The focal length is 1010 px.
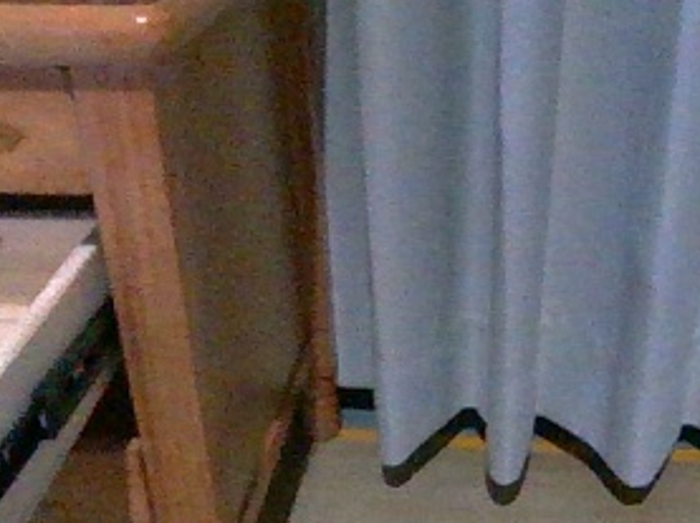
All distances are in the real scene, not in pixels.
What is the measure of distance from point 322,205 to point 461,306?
154 mm

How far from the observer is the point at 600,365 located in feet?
2.946

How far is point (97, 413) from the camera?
1.852 feet

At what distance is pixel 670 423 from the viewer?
86.8 cm

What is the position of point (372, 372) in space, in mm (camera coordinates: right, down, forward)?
(23, 107, 966)

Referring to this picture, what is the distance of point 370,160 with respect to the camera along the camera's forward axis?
31.86 inches

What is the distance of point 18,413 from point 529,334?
1.723ft

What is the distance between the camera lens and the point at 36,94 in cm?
48.2

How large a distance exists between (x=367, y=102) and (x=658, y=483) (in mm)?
461

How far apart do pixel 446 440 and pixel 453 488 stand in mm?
78

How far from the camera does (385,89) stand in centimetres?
77.6

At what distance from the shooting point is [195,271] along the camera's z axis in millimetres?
534

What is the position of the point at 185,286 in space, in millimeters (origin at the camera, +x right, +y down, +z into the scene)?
(-81, 14, 519)

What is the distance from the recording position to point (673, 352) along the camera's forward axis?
829 mm

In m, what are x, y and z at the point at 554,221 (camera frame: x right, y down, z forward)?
(0.170, -0.033, 0.827)

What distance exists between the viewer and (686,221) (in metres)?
0.770

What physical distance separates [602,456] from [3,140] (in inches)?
25.35

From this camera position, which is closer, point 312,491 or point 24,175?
point 24,175

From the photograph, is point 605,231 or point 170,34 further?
point 605,231

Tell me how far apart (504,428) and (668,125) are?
31.8 cm
